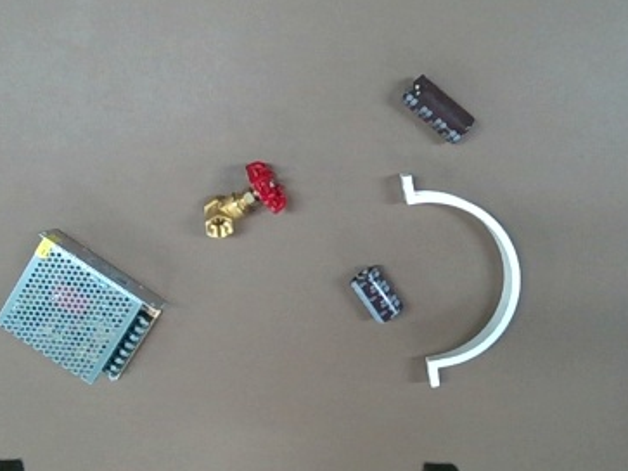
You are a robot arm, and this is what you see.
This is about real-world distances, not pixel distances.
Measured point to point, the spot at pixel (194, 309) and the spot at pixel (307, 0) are 30cm apart.
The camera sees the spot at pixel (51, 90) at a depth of 61cm.
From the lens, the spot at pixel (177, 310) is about 64cm away.
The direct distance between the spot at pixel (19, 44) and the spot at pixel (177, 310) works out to 29cm.
